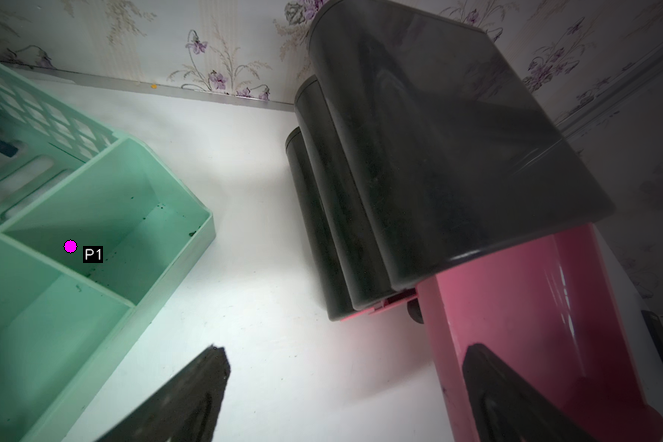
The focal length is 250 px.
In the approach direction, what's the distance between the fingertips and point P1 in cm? 8.4 centimetres.
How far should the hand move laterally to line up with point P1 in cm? 19.1 centimetres to the left.
